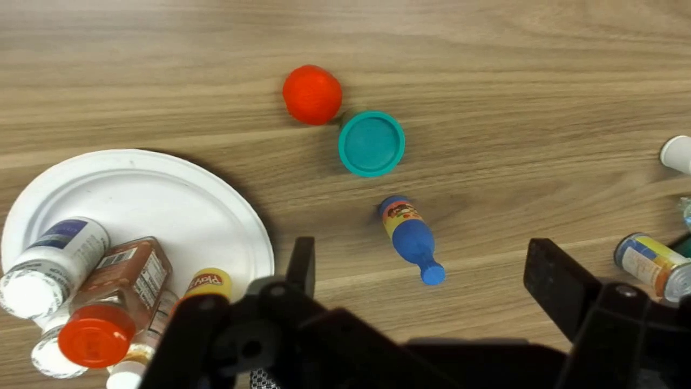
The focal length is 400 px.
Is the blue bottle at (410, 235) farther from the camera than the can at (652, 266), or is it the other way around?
can
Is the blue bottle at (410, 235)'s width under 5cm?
yep
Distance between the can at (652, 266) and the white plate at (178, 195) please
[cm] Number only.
45.2
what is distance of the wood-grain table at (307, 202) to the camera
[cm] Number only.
36.6
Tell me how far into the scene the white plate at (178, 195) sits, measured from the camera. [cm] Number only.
34.1
